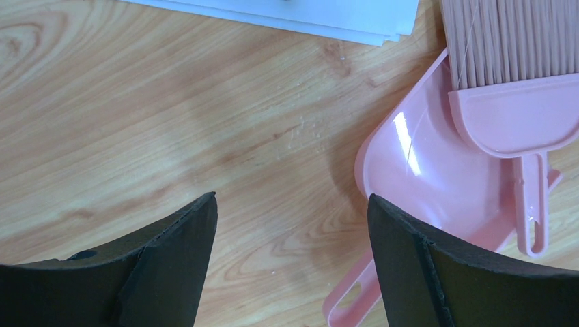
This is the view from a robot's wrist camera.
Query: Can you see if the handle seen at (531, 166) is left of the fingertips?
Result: no
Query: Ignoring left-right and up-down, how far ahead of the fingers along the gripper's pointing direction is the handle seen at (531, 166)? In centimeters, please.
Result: 5.4 centimeters
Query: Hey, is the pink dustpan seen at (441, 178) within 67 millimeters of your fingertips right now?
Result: no
